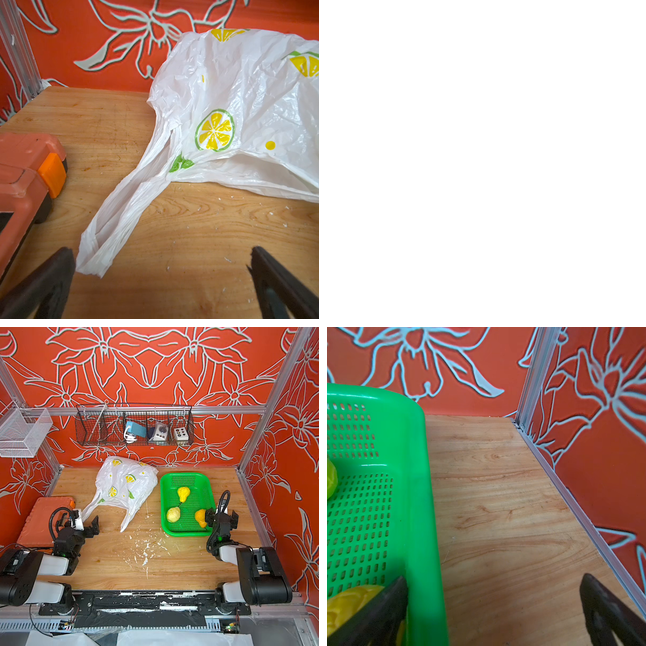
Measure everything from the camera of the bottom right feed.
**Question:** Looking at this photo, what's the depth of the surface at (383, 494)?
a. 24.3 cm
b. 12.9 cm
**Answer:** a.

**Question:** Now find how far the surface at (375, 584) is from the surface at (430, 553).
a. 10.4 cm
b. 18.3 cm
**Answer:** a.

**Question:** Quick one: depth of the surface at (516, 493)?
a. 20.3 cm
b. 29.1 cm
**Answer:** b.

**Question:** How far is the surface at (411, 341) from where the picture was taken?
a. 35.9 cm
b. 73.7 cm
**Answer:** a.

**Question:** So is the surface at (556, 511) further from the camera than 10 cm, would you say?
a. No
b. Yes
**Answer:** b.

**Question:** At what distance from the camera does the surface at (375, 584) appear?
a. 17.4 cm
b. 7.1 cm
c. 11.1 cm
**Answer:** a.

